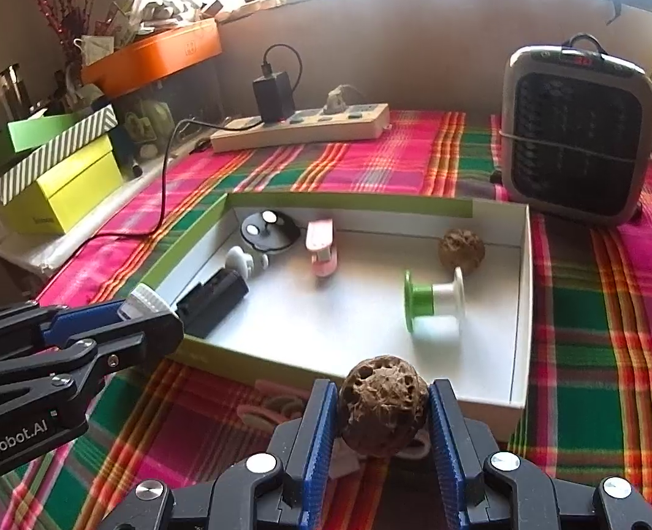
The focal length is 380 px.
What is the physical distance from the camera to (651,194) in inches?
10.31

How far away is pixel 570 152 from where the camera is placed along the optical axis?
21.4 centimetres

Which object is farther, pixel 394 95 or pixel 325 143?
pixel 394 95

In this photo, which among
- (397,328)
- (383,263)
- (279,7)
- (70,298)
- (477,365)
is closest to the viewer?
(477,365)

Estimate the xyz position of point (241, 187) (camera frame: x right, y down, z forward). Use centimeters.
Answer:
(-9.2, -8.4, 39.8)

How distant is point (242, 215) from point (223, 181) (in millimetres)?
132

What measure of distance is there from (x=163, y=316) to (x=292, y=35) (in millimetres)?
592

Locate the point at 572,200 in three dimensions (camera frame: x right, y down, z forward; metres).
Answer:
(0.177, -0.051, 0.231)

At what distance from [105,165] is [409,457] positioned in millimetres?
588

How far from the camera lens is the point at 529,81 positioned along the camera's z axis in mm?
209

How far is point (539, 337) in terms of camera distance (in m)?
0.179

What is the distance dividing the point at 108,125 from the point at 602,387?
65.1 centimetres

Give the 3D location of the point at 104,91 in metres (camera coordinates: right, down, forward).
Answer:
(-0.418, -0.324, 0.559)

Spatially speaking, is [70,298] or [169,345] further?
[70,298]

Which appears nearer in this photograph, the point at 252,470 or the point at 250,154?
the point at 252,470

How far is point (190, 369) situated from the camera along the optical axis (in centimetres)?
21.5

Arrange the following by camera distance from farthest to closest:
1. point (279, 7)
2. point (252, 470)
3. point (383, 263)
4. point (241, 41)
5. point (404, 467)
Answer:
point (241, 41) → point (279, 7) → point (383, 263) → point (404, 467) → point (252, 470)

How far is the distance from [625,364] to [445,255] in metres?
0.126

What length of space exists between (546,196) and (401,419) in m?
0.225

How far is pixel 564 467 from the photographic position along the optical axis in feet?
0.401

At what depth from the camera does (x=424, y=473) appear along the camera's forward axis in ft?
0.460

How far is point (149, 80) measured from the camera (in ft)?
1.683

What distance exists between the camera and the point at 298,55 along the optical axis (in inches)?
22.82
